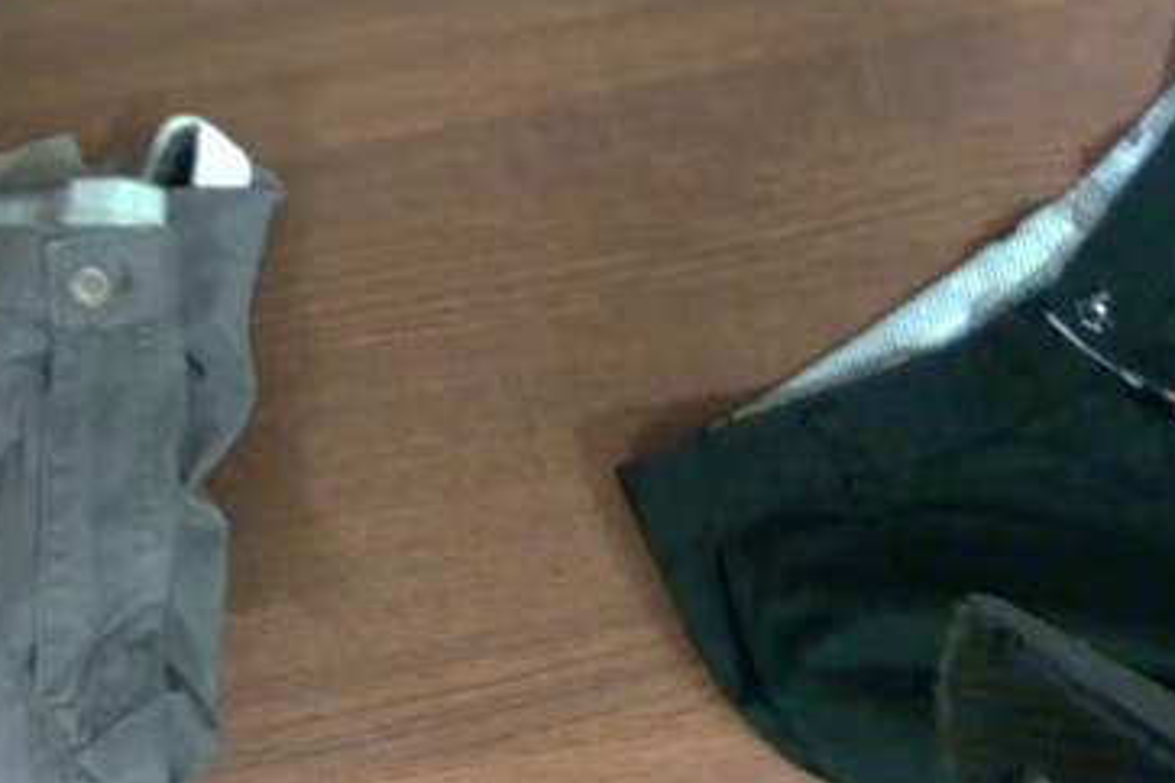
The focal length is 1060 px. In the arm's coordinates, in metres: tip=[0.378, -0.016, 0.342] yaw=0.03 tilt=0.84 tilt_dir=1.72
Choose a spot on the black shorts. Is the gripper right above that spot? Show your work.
Black shorts: at (1166, 461)
Where the gripper would land: (552, 692)
Offset right in the image ≈ 0.248 m
Offset up in the image ≈ 0.088 m
Image right, in the arm's axes = (cos(yaw), sin(yaw)) = (cos(0.03), sin(0.03)) = (1.000, 0.030)
Image up, in the arm's axes = (-sin(yaw), cos(yaw)) = (-0.030, 1.000)
Move = offset right × image right + offset up × image up = 0.248 × (1.000, 0.030) + 0.088 × (-0.030, 1.000) = (0.245, 0.095) m
Target = tip + move = (0.378, -0.016) + (0.245, 0.095) = (0.623, 0.079) m
Length of the move = √(0.245² + 0.095²) = 0.263 m
Lined up (within 0.02 m)? 0.263 ≥ 0.02, so no
